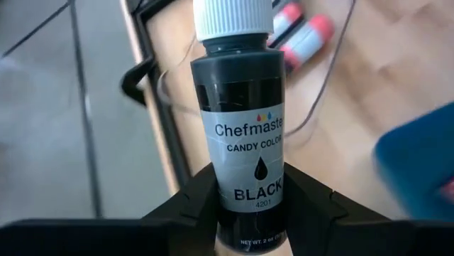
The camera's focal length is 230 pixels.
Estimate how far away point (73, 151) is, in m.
1.77
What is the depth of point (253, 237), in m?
0.09
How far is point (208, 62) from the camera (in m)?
0.07
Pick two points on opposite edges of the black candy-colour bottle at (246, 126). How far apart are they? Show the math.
True size ≈ 2.7 cm
Edge pixels: (204, 127), (282, 126)
Size in pixels = √((282 − 204)² + (127 − 126)²) = 78 px
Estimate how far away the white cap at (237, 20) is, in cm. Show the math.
True size ≈ 2.5 cm
Edge pixels: (194, 20), (272, 20)
Size in pixels = 272 − 194 = 78 px
Distance from the camera = focal length × true size ÷ size in pixels = 230 × 2.5 ÷ 78 = 7.4 cm
